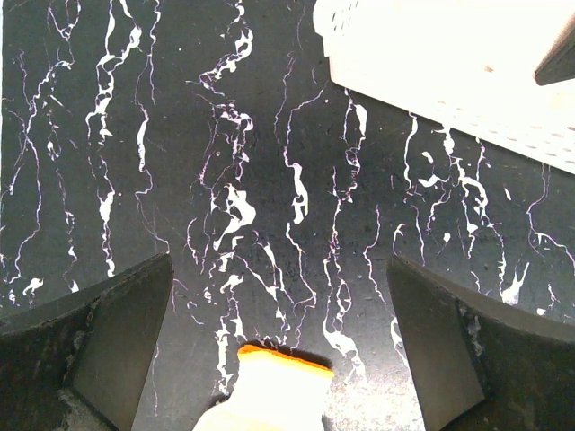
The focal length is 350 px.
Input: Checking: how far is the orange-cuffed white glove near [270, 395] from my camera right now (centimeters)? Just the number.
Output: 28.1
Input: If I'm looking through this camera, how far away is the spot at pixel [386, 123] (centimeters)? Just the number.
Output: 29.7
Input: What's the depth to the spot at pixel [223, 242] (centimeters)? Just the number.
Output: 30.8
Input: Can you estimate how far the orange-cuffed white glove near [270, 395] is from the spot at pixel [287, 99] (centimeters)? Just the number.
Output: 24.9
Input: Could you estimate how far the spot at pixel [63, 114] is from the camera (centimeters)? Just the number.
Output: 33.5
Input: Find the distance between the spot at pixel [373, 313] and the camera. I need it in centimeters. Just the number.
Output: 28.9
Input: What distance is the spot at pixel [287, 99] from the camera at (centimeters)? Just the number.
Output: 30.9
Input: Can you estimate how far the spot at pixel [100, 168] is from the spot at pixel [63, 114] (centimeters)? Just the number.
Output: 6.7
